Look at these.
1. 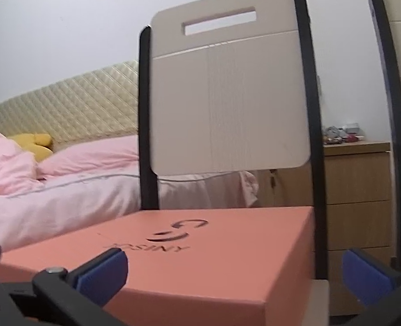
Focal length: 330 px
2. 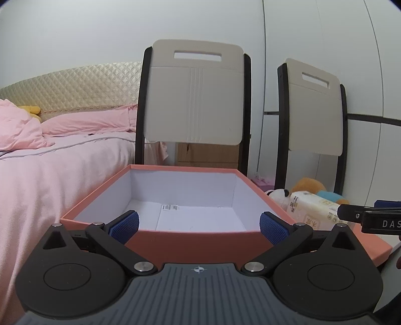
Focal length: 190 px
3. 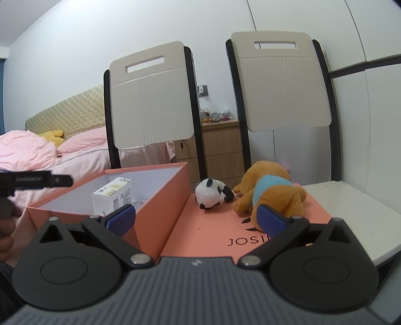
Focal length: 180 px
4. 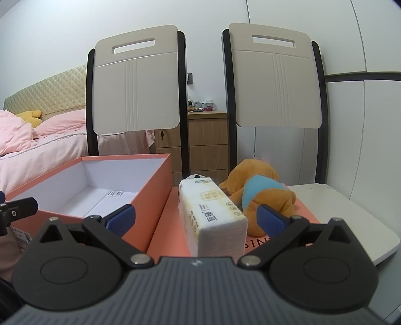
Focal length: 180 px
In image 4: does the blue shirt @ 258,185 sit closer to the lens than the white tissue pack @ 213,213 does Nope.
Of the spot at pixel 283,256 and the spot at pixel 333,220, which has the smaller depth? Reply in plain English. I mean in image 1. Between the spot at pixel 283,256 and the spot at pixel 333,220, the lens is nearest to the spot at pixel 283,256.
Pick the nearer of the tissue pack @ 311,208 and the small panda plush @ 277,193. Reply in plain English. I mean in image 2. Comparing the tissue pack @ 311,208 and the small panda plush @ 277,193, the smaller distance from the camera belongs to the tissue pack.
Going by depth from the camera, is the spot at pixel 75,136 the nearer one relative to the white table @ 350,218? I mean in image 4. Nope.
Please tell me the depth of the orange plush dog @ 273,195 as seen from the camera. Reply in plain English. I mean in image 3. Along the camera's viewing axis, the orange plush dog @ 273,195 is 27.8 cm out.
